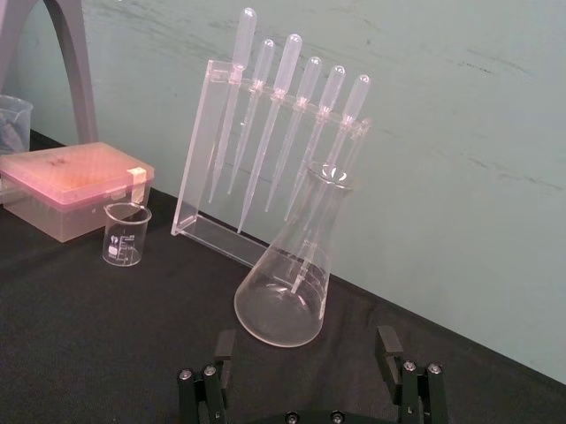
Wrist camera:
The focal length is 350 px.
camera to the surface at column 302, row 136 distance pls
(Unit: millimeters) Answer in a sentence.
The surface at column 302, row 136 lies at roughly 537 millimeters from the camera.

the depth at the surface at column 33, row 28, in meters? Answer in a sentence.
The camera is separated from the surface at column 33, row 28 by 0.750 meters.

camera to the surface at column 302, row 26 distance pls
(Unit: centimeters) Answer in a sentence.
The camera is separated from the surface at column 302, row 26 by 58.3 centimeters.

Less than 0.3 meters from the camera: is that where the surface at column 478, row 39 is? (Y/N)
N

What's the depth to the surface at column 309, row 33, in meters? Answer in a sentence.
The camera is separated from the surface at column 309, row 33 by 0.583 meters.

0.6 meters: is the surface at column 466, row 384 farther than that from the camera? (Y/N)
N

